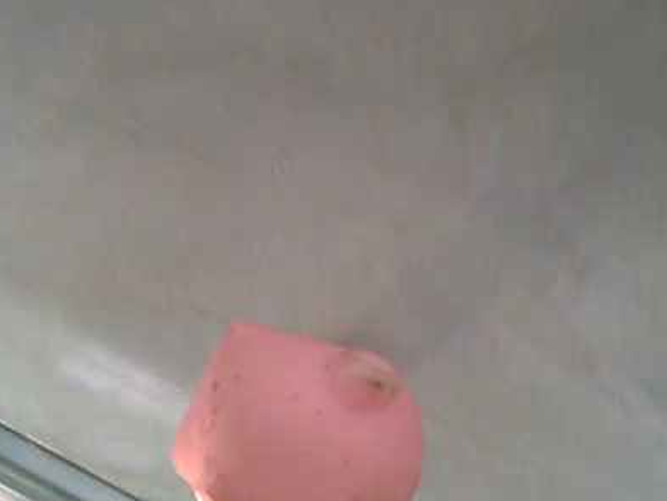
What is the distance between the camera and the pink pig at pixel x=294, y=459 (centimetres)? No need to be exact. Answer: 6
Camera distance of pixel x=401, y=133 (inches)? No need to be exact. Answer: 11
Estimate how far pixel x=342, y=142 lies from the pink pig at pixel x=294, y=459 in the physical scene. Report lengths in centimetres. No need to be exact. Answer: 23
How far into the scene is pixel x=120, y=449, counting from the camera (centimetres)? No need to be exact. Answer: 29
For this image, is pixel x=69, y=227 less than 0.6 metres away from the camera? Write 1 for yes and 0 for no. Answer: 1
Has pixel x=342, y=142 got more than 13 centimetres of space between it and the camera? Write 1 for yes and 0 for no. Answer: 1
